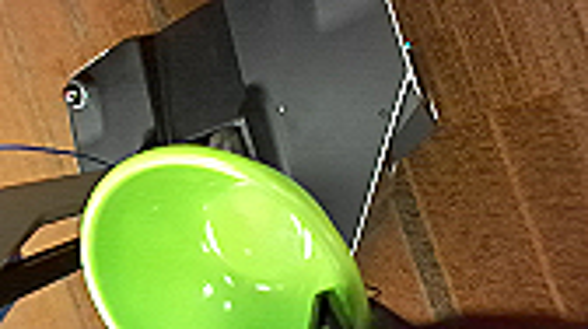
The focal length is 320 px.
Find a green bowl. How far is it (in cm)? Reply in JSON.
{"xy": [211, 239], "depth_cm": 16.6}
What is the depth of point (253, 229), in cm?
16.2
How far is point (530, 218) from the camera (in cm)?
63.1
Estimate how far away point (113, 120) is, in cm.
59.7
